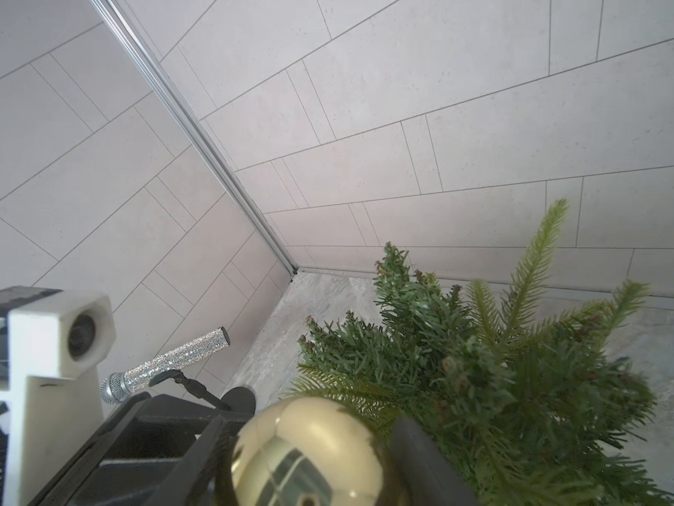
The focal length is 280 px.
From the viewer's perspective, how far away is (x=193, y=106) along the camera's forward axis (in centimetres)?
61.5

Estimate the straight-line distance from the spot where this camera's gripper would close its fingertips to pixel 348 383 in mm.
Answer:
71

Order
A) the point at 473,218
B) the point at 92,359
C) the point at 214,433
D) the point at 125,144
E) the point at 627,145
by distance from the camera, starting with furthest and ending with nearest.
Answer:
the point at 125,144
the point at 473,218
the point at 627,145
the point at 92,359
the point at 214,433

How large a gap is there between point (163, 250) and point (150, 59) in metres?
0.369

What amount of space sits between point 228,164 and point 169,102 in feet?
0.556

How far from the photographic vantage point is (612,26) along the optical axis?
31.1 cm

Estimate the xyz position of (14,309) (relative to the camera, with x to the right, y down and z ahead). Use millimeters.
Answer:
(-138, 22, 106)

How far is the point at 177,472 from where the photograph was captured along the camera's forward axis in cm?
6.3

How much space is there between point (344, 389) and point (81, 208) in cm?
62.4

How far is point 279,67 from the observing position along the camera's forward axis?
473 mm

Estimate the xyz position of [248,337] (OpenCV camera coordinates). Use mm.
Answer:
(-263, 232, 803)

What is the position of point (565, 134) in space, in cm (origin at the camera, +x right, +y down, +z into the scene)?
(27.7, -13.4, 38.5)

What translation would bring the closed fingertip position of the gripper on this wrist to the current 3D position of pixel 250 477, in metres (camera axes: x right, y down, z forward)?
(-0.016, 0.003, -0.017)

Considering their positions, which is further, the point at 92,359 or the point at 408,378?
the point at 408,378

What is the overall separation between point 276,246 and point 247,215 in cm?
12.8

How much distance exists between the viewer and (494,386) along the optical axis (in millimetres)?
101

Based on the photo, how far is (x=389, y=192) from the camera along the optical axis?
21.97 inches

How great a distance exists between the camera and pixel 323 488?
7.3 cm

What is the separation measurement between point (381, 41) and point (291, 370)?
0.592m

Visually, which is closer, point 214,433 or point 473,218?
point 214,433

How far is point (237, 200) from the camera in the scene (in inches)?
29.58

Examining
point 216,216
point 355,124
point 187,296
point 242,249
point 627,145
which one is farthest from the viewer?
point 242,249

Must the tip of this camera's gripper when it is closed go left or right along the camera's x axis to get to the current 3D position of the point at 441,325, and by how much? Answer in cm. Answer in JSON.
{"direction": "right", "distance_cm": 6.9}

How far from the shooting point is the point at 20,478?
0.104 meters

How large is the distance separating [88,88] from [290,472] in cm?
72.2

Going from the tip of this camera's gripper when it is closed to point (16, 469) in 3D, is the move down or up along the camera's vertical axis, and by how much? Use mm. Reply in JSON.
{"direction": "down", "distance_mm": 32}

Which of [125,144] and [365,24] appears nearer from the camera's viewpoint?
[365,24]
